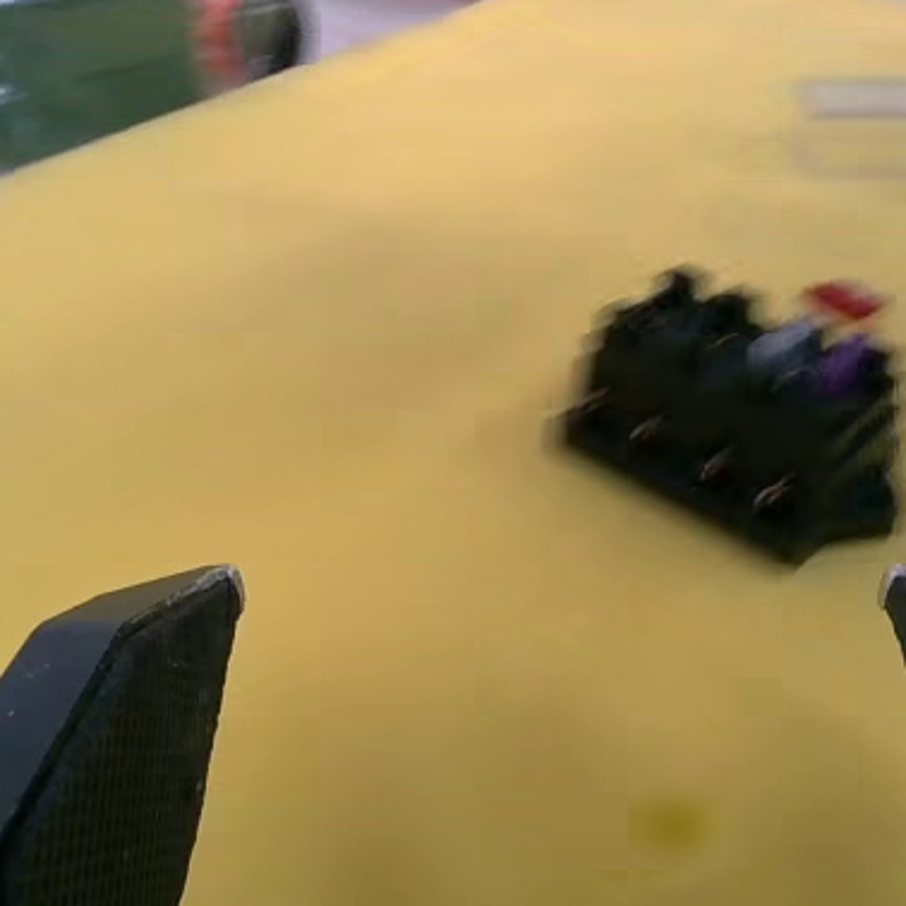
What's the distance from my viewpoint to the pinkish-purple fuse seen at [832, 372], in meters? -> 0.185 meters
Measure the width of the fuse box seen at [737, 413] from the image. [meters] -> 0.042 meters
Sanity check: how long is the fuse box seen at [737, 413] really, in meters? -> 0.068 meters
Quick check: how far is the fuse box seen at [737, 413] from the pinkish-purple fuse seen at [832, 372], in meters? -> 0.020 meters
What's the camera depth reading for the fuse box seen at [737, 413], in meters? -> 0.188 meters
